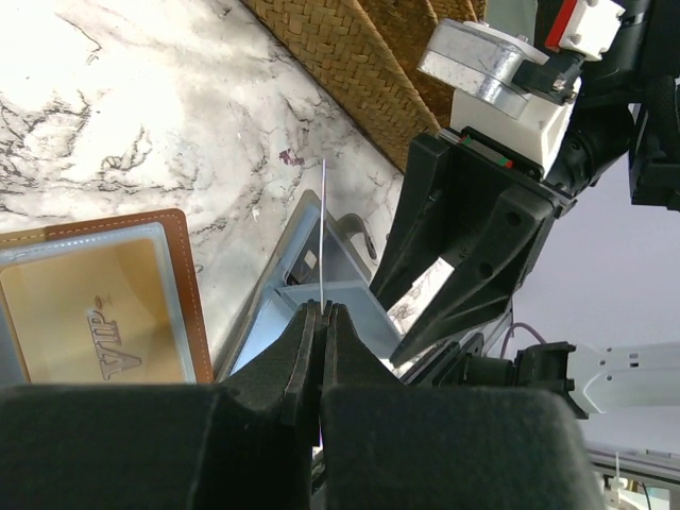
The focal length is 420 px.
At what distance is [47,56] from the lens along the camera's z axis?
0.155 metres

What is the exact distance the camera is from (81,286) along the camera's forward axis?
0.154 m

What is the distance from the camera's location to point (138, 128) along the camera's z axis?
0.185 meters

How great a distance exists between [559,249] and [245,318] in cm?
67.7

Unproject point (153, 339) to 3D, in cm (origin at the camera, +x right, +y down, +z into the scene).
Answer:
(-8.2, 3.4, 17.8)

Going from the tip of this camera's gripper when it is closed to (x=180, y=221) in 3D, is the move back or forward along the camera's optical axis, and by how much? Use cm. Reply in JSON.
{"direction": "forward", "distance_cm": 4.5}

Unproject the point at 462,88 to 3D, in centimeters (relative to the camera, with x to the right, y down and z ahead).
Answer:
(4.9, -7.1, 17.1)

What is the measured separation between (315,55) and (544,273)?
0.657 metres

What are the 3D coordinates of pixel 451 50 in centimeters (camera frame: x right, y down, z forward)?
(4.5, -8.8, 17.3)

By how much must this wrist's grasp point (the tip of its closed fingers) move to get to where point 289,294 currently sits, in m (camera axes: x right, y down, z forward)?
(-0.026, 0.002, 0.102)

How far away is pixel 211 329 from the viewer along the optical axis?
219mm

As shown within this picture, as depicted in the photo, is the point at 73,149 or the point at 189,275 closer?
the point at 73,149

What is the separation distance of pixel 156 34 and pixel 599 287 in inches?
30.35

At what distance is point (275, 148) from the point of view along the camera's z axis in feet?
0.858

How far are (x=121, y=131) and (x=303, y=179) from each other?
0.414 ft

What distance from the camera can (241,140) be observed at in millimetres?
237

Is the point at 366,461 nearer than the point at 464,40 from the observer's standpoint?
Yes

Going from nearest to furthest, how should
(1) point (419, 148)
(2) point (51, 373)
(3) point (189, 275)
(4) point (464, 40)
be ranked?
(2) point (51, 373) → (4) point (464, 40) → (3) point (189, 275) → (1) point (419, 148)

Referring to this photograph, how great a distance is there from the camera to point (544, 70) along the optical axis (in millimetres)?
159

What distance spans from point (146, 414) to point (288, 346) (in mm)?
69

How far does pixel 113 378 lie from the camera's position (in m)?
0.163

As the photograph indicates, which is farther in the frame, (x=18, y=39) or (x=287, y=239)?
(x=287, y=239)

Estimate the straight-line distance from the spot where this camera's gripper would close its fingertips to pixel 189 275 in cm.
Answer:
8.5

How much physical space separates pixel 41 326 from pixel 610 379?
492 mm

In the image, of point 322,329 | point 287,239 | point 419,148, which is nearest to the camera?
point 322,329

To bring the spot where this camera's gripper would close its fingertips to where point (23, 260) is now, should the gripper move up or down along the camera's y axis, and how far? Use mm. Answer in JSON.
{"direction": "up", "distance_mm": 19}

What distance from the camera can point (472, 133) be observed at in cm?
21.8
